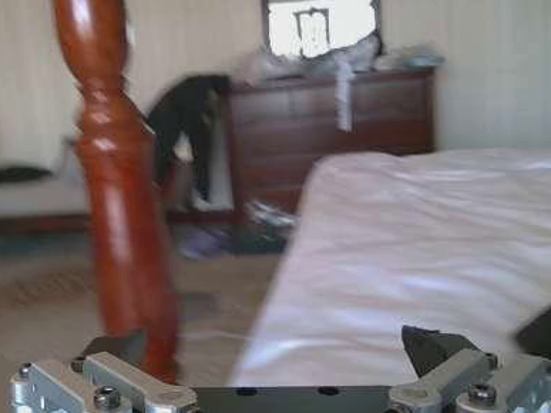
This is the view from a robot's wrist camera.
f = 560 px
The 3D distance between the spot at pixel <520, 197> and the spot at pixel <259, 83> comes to 227 cm.
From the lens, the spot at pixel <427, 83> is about 306 cm away.
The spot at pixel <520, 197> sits 106 cm from the camera.
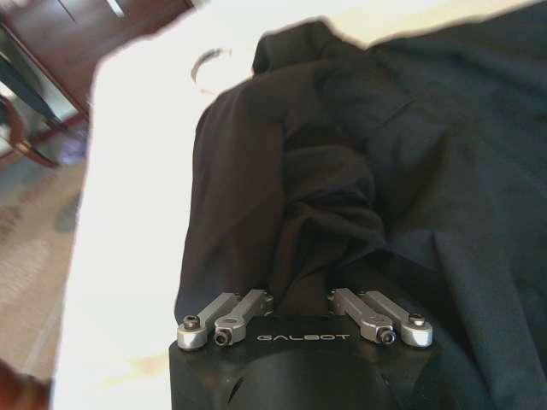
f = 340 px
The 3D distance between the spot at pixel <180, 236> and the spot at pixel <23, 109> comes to 246 cm.
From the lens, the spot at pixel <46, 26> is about 219 cm away.
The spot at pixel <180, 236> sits 40 cm from the camera.
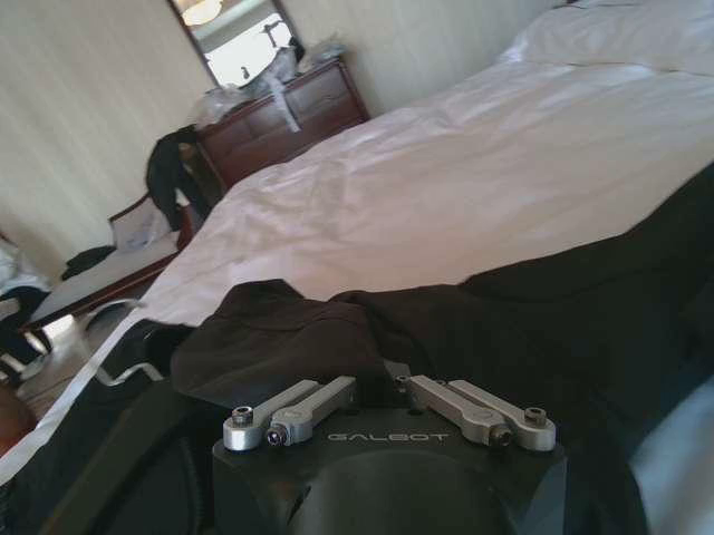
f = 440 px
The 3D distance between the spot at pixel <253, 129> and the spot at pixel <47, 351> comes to 237 cm.
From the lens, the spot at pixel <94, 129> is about 346 cm away.
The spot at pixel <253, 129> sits 301 cm from the camera.
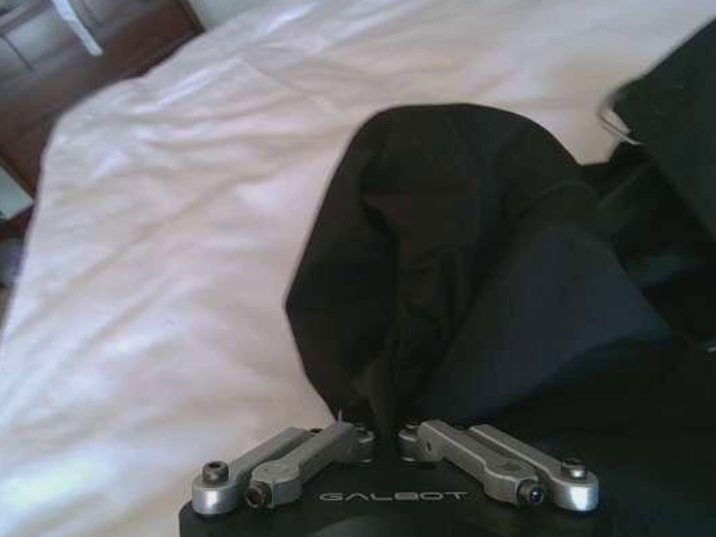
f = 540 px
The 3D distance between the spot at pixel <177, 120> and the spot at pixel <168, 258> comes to 47 cm.
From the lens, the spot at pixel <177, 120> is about 87 cm away.
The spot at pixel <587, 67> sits 45 cm from the camera.
